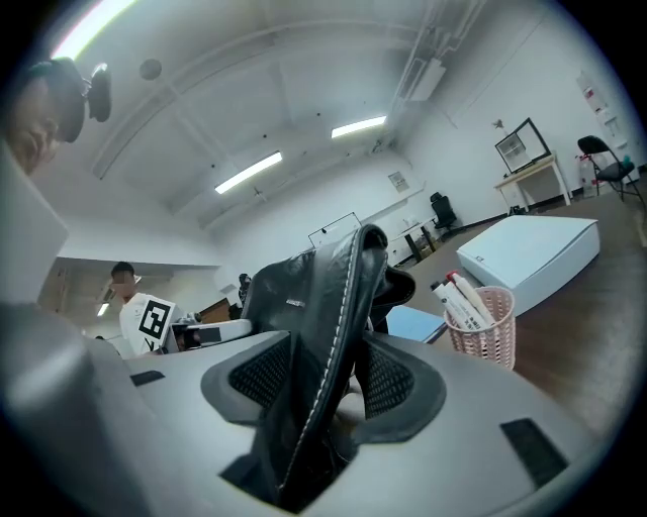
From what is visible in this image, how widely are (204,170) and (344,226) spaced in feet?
10.182

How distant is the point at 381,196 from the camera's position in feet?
12.054

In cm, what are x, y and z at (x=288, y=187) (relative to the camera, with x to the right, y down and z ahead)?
(-86.7, -179.0, 372.9)

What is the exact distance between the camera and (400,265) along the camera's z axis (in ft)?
11.568

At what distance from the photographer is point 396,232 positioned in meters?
3.628

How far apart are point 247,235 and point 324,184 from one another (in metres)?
2.366

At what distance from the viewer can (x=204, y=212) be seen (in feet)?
10.012

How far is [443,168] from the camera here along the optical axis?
2.825 metres

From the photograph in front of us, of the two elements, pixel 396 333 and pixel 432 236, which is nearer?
pixel 396 333

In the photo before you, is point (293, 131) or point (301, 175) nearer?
point (293, 131)

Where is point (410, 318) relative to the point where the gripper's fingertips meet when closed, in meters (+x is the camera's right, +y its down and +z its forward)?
(0.222, 0.098, 0.218)

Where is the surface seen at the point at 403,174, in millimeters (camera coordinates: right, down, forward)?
(2320, -2329, 3737)

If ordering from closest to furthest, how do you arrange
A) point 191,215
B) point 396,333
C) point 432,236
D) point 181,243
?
point 396,333, point 181,243, point 191,215, point 432,236

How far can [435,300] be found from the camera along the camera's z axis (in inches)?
13.16

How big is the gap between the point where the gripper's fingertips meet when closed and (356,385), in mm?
232

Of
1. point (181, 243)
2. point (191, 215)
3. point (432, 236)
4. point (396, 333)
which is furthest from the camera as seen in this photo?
point (432, 236)

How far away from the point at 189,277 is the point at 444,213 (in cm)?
646.0

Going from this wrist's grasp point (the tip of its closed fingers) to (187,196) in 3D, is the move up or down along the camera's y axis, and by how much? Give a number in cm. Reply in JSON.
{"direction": "up", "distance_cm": 127.1}

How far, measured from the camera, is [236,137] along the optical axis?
2.010 m

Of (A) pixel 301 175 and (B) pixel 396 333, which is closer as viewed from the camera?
(B) pixel 396 333

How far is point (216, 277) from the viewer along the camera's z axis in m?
3.406

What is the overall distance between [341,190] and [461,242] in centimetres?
350.9

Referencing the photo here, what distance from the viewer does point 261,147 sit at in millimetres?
2463

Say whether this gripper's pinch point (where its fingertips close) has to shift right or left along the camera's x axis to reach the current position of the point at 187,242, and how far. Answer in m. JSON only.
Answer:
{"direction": "left", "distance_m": 2.788}

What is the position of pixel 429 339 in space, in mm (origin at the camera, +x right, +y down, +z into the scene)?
(199, 156, 229)

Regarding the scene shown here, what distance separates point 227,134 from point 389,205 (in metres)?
3.799

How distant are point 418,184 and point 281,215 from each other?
388.7 cm
